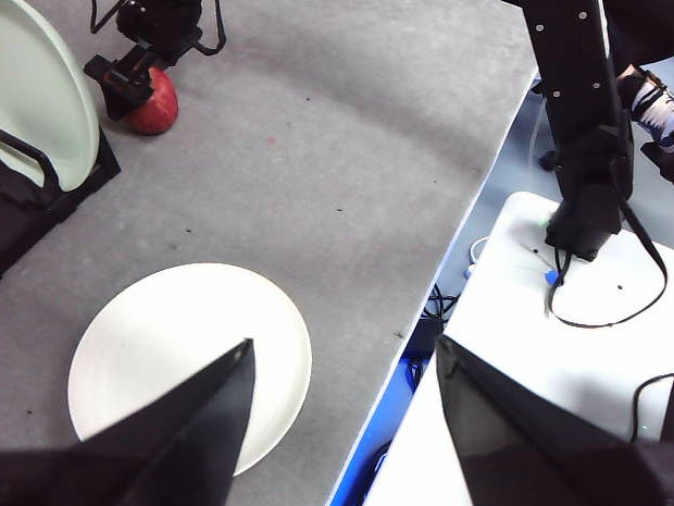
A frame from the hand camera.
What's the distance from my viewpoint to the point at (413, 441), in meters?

0.428 meters.

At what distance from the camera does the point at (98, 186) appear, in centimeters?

55.2 centimeters.

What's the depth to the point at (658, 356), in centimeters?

47.9 centimeters.

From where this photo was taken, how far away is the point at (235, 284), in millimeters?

485 millimeters.

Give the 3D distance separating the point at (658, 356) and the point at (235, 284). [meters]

0.420 meters.

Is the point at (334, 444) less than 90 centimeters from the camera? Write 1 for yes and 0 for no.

1

